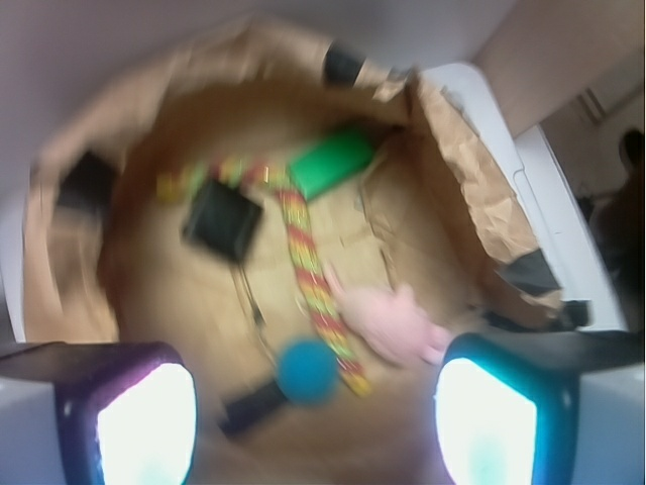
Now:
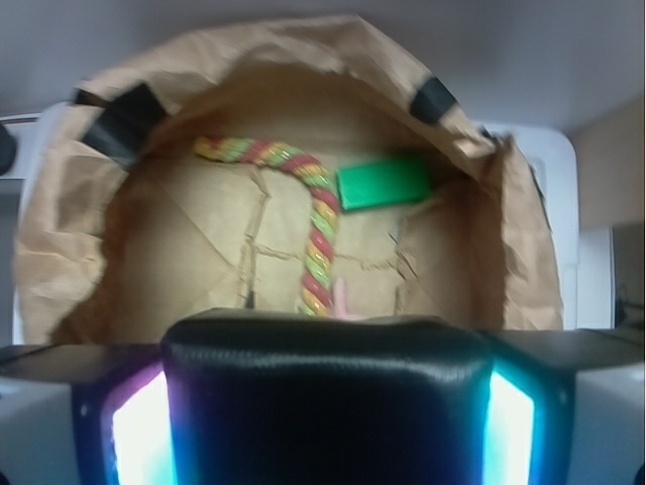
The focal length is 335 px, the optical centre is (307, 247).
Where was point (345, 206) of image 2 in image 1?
[307, 196]
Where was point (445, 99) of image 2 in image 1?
[349, 66]
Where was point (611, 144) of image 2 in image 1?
[509, 52]
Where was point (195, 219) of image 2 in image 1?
[178, 264]
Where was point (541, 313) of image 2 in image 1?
[501, 206]
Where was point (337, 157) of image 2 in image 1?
[282, 154]
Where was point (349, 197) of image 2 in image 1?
[307, 186]
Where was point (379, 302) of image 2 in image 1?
[370, 269]
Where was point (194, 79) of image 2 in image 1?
[129, 133]
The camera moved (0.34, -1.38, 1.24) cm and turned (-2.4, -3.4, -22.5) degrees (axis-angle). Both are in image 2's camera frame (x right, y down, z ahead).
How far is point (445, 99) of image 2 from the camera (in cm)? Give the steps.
In image 1: (349, 66)
Lens distortion: small
Corrected for the turn = (349, 66) rotated by (2.4, 3.4, 22.5) degrees = (442, 80)
Parallax in y = 80 − 99 = -19 px
Pixels from centre = 80 − 247 = -167 px
Depth = (focal length × move down − pixels from centre × move ahead) ÷ parallax = (335 × (-1.38) − (-167) × 1.24) ÷ (-19) = (-462.3 − (-207.08)) ÷ (-19) = -255.22 ÷ (-19) = 13.4 cm
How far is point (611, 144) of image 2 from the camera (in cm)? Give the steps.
In image 1: (509, 52)
Lens distortion: too large to triangulate
Estimated depth ≈ 20.6 cm
